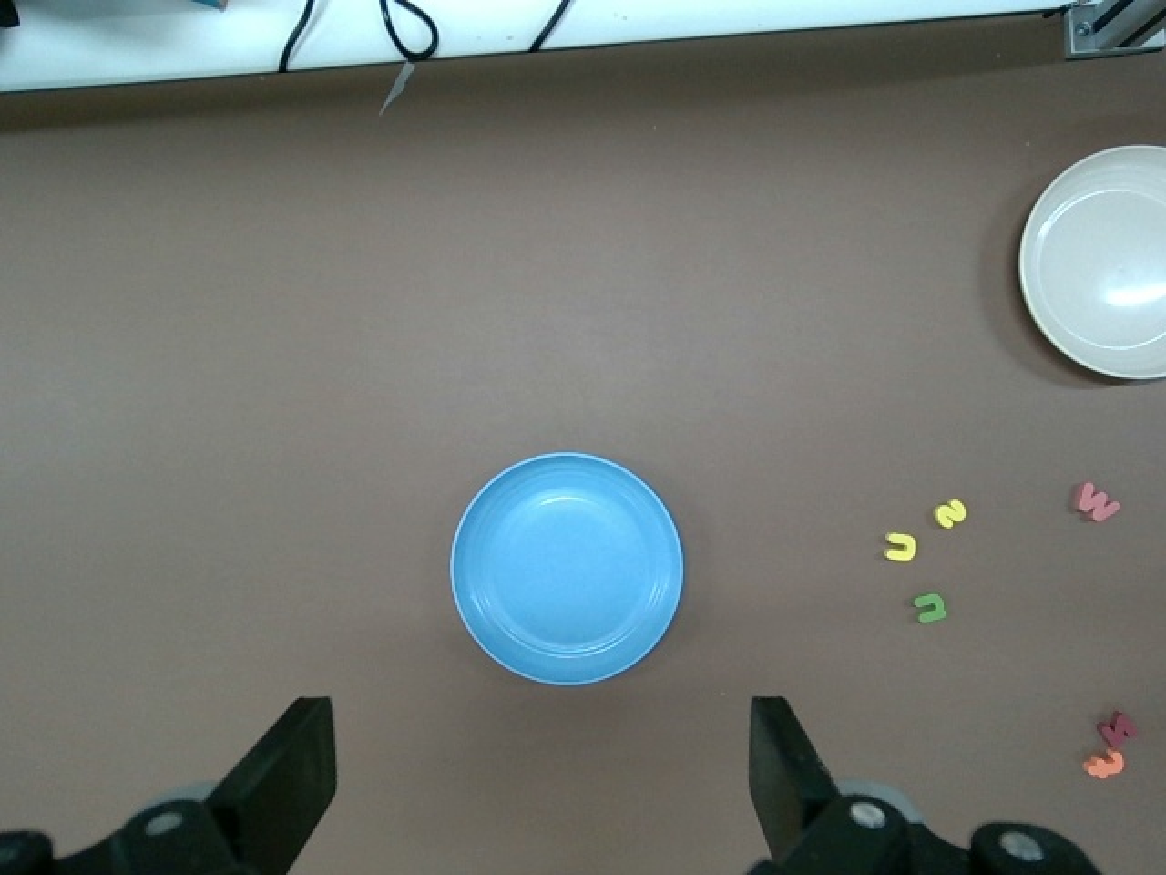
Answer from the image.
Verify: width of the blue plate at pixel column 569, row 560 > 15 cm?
yes

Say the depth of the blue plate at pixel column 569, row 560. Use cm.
61.5 cm

